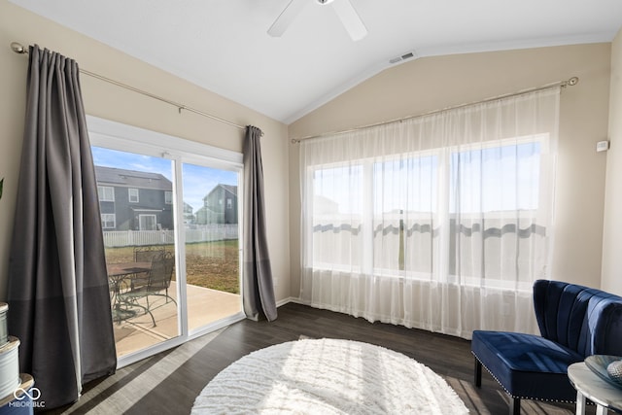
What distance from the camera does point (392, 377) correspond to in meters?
2.07

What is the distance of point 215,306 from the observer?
10.2 ft

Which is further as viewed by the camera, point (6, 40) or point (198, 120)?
point (198, 120)

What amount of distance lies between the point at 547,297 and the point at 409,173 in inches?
65.4

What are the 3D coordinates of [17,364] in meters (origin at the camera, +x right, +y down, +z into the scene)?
(-1.77, 0.95, 1.53)

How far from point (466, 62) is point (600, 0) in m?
0.97

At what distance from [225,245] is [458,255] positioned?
2712mm

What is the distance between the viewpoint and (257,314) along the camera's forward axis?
3346 millimetres

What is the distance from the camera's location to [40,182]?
1770 millimetres

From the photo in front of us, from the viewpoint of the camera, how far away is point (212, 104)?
2.99 m

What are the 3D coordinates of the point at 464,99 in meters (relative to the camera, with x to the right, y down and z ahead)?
(1.66, -1.17, 2.76)

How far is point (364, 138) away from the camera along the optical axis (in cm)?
332

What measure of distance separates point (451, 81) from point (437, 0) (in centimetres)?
91

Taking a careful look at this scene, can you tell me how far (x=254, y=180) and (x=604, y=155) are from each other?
3.48 metres

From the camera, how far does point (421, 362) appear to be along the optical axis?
2.33 meters

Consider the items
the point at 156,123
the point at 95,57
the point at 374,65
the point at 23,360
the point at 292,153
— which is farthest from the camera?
the point at 292,153

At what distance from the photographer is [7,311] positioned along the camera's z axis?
1581 millimetres

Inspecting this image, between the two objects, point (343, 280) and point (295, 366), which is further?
point (343, 280)

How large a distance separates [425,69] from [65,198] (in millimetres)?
3660

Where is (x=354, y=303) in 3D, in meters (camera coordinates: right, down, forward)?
(0.58, 1.29, 3.41)

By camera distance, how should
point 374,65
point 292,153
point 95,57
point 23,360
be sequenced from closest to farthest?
1. point 23,360
2. point 95,57
3. point 374,65
4. point 292,153

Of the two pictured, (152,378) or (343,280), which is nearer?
(152,378)

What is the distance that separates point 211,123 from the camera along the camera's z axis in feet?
9.77
